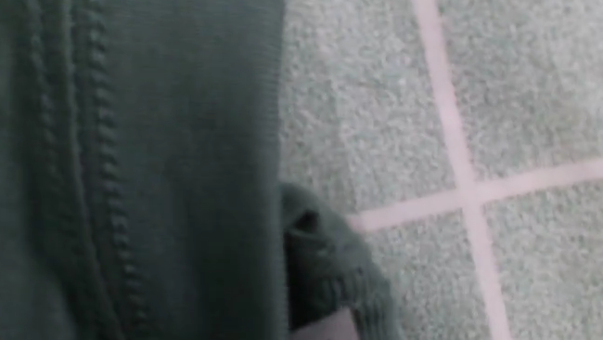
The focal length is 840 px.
(1) Please tell me the depth of the spot at (x=538, y=10) as seen from the camera. (Unit: millimeters) Leave out the unit.
Solution: 119
(2) Could you estimate how far the spot at (x=50, y=232) is from the camera, in millimeters? Leave out the unit.
Solution: 102
(3) Does the spot at (x=104, y=252) lie beyond 60 millimetres of the camera?
Solution: yes
(4) Please tell me the depth of the spot at (x=225, y=278) as seen from the camera. (Unit: millimeters) Leave out the unit.
Solution: 101
(5) Based on this photo, what's the distance between the spot at (x=225, y=278) and the spot at (x=538, y=10), in millimeters? Leave out the unit.
Solution: 57
(6) The spot at (x=219, y=295) — depth, in millimeters? Leave out the unit.
Solution: 101
(7) What's the distance to the spot at (x=506, y=197) from the camera position, in millimeters? Leave out the unit.
Solution: 121
